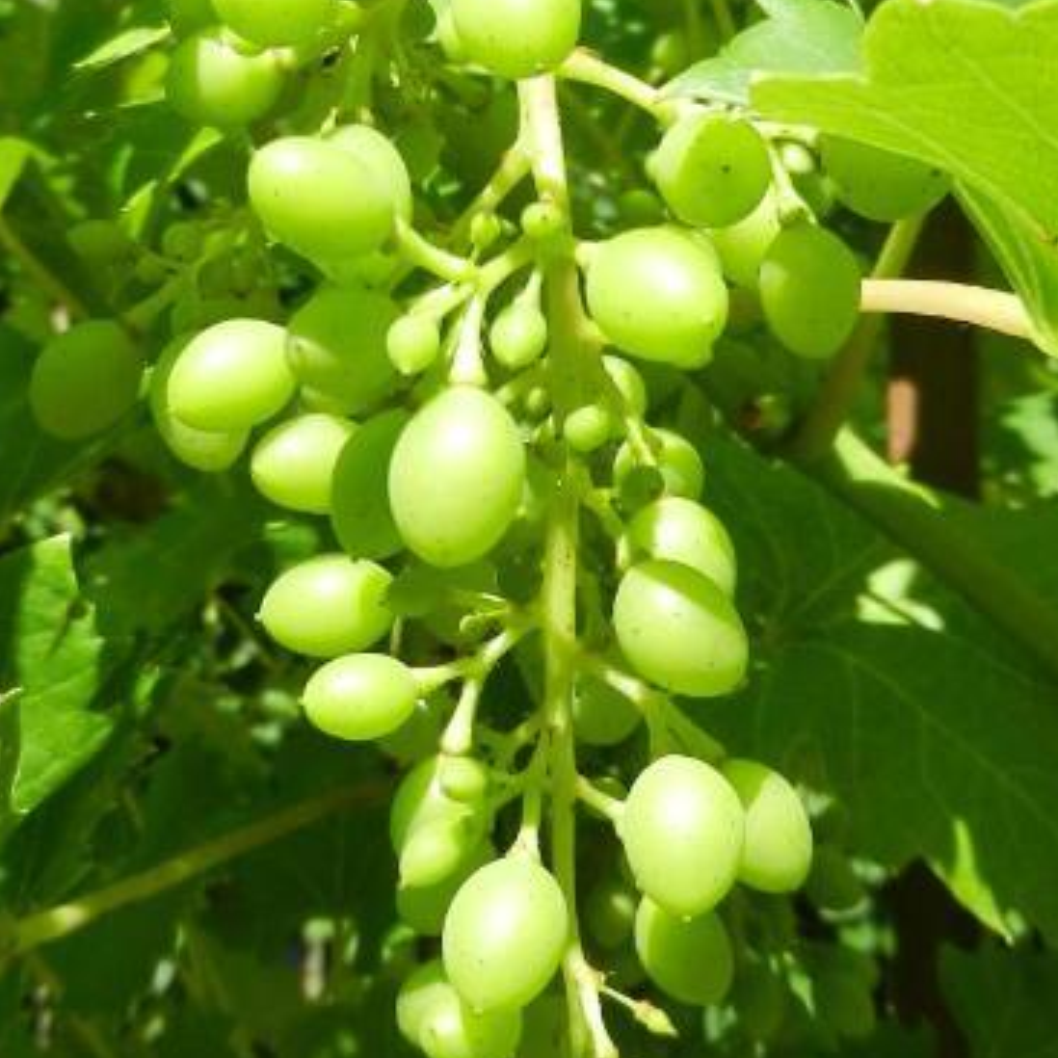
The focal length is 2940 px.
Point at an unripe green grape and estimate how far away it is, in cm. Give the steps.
Pixel: (458, 478)
Endpoints: (440, 568), (472, 388)
Span in pixels = √((472 − 440)² + (568 − 388)²) = 183 px
Real span ≈ 1.6 cm
Depth = focal length × real span / span in pixels = 2940 × 1.6 / 183 = 25.7 cm
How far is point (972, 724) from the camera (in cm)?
35.3
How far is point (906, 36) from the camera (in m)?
0.225
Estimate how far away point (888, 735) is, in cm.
35.4
